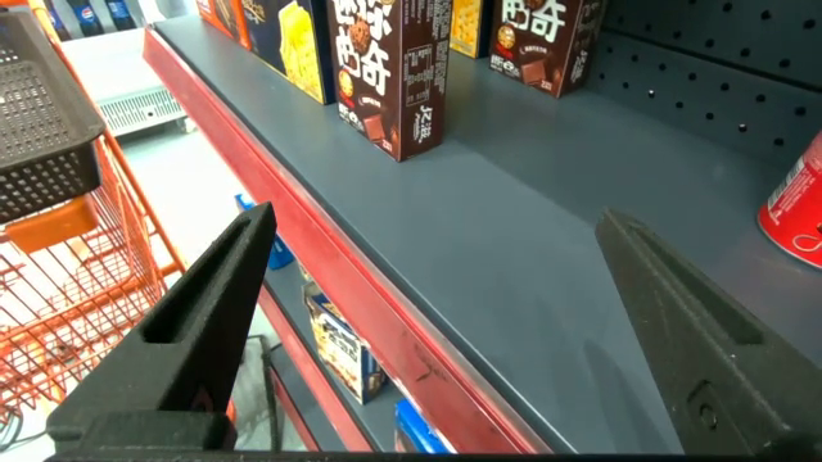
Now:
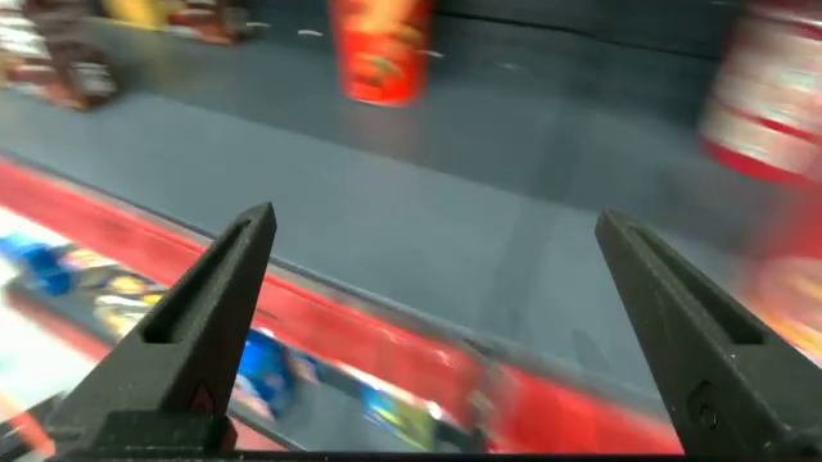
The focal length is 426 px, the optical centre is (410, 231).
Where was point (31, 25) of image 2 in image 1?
[383, 58]
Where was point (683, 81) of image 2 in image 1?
out of view
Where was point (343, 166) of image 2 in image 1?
hidden
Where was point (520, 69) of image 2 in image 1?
out of view
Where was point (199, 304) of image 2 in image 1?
on the gripper
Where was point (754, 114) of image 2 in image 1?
out of view
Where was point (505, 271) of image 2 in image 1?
out of view
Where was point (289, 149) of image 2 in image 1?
hidden
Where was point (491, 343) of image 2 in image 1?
out of view
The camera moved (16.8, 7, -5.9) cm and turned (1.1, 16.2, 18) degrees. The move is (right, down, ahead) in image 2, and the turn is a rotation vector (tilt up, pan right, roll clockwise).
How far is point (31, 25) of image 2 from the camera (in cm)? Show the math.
Match in image 1: (383, 58)
Lens distortion: small
With the camera's turn undone = (383, 58) rotated by (-1.1, -16.2, -18) degrees = (203, 92)
Disparity in x = 203 − 31 = 172 px
Pixels from centre = 203 − 410 = -207 px
Depth = (focal length × move right − pixels from centre × move ahead) / disparity = (426 × 16.8 − (-207) × (-5.9)) / 172 = (7156.8 − 1221.3) / 172 = 5935.5 / 172 = 34.5 cm
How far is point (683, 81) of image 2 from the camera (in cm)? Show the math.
Match in image 1: out of view, so can't triangulate
Estimated depth ≈ 39.1 cm
